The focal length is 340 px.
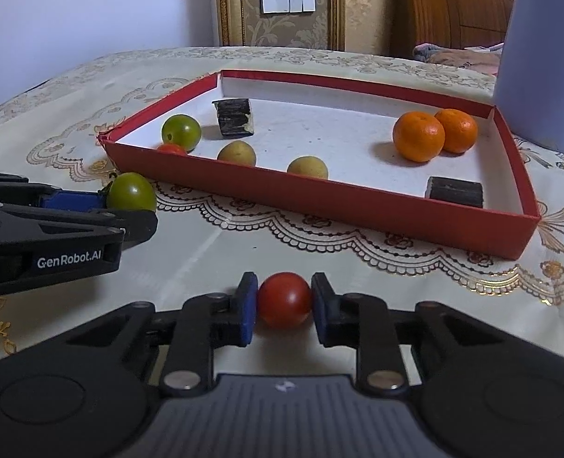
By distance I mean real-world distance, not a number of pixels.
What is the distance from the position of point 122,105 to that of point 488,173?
44.3 cm

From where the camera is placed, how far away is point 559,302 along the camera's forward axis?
151 mm

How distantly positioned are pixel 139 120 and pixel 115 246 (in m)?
0.192

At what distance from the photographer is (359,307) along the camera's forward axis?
96 mm

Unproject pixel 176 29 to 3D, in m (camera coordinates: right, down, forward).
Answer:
(-0.332, -0.610, 0.912)

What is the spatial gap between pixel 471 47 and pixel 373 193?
1376mm

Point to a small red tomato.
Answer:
(285, 300)

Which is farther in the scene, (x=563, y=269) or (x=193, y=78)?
(x=193, y=78)

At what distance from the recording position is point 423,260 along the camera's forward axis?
0.189 meters

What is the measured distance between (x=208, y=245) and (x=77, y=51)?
979 mm

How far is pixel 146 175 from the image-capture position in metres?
0.262

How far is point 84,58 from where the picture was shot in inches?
32.63

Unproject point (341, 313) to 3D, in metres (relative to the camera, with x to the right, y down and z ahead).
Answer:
(0.018, 0.026, 0.102)

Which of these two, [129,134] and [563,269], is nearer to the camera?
[563,269]

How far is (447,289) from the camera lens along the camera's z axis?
17.1 centimetres

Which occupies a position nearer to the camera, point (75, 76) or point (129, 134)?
point (129, 134)

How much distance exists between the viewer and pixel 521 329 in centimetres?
14.4

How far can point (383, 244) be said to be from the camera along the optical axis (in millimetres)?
201
